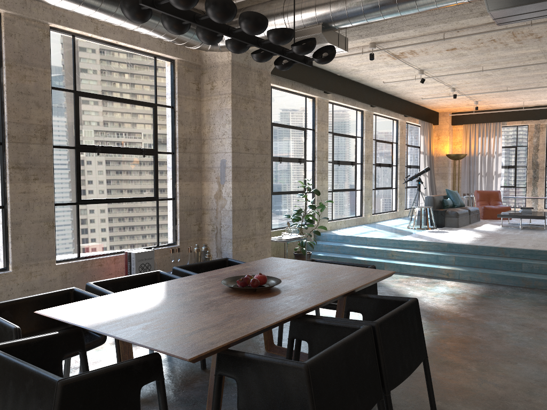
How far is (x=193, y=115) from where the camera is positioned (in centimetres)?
668

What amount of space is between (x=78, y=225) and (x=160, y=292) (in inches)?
100

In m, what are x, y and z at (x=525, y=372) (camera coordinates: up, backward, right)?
(-1.33, -3.77, 2.01)

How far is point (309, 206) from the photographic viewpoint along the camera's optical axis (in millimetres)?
8110

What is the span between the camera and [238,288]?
3.22 m

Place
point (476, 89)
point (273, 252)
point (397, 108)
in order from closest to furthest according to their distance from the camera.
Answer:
1. point (273, 252)
2. point (476, 89)
3. point (397, 108)

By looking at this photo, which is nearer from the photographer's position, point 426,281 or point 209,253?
point 209,253

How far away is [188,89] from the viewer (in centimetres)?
659

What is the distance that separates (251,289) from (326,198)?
22.3 feet

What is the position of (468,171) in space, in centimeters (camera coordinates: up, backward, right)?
(108, -1503, 620)

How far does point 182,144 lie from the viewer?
652 cm

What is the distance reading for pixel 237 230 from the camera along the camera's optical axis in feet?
21.8

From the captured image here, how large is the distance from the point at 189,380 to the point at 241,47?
2.54 meters

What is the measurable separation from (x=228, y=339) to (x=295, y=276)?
1.53 m

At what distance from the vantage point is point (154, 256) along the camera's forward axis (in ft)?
18.6

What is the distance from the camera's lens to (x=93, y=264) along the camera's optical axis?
5.46m

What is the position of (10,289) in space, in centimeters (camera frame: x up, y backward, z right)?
(-84, -471, -262)

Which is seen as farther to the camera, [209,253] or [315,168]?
[315,168]

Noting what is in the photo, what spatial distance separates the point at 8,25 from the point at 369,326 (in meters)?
4.43

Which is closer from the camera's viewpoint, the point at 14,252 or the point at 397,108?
the point at 14,252

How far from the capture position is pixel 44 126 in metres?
4.94

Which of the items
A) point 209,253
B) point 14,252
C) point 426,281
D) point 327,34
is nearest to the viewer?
point 14,252

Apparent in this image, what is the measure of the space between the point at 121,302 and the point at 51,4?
3.11m
